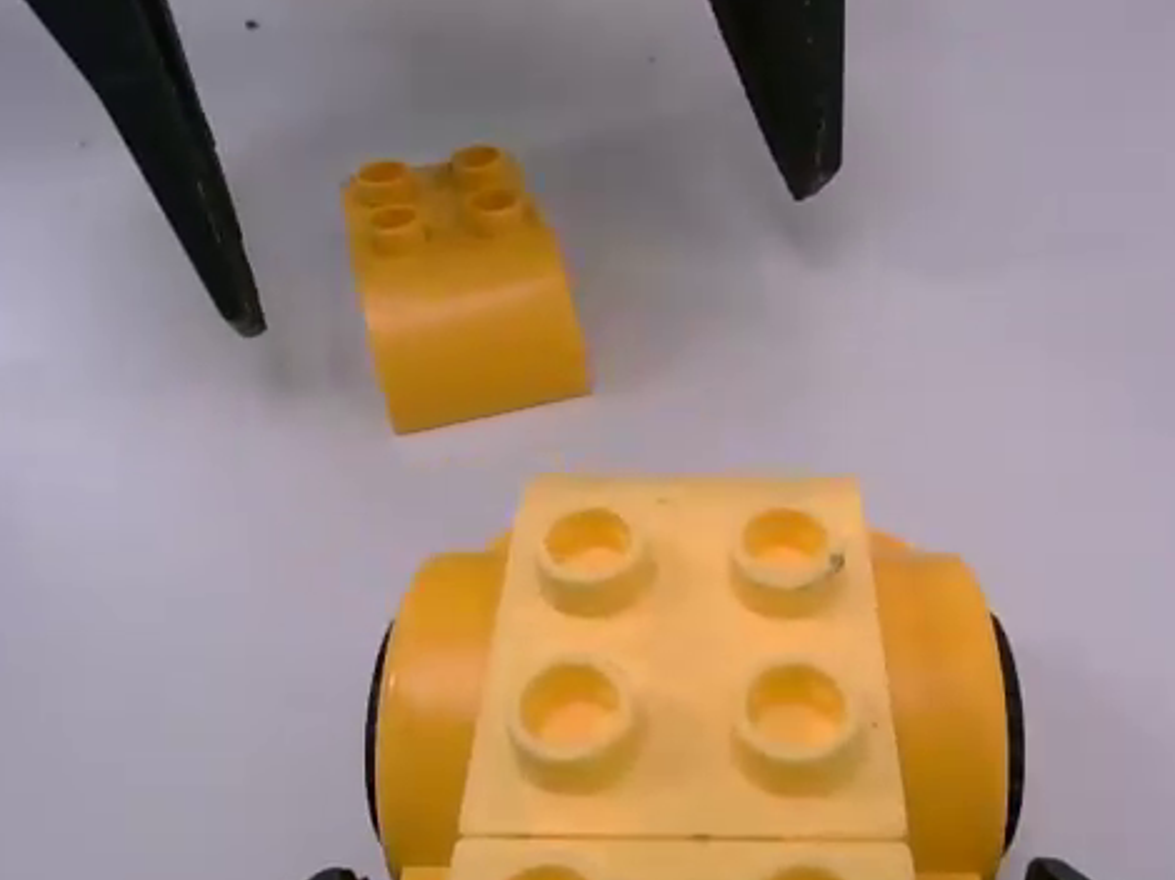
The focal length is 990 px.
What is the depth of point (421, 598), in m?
0.09
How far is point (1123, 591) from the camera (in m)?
0.13
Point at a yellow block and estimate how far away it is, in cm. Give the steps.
Pixel: (461, 276)
Opposite edges: (363, 304), (561, 260)
Apparent size = √((561 − 363)² + (304 − 260)²) = 203 px
Physical size ≈ 3.1 cm
Distance from the camera = focal length × physical size / apparent size = 990 × 3.1 / 203 = 15.1 cm
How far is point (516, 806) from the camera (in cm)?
7.0
